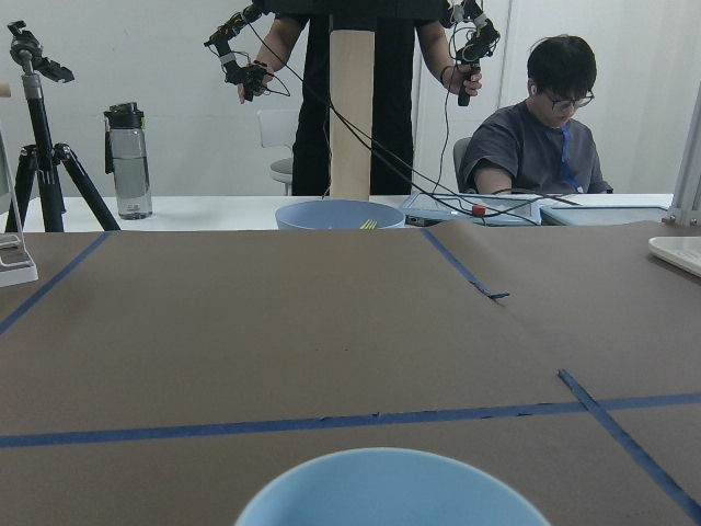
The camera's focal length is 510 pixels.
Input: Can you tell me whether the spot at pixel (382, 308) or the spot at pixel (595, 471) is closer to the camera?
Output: The spot at pixel (595, 471)
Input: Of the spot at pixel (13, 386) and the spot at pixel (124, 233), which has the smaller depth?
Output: The spot at pixel (13, 386)
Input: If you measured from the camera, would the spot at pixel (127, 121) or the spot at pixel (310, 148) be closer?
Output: The spot at pixel (127, 121)
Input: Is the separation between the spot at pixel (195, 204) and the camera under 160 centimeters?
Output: Yes
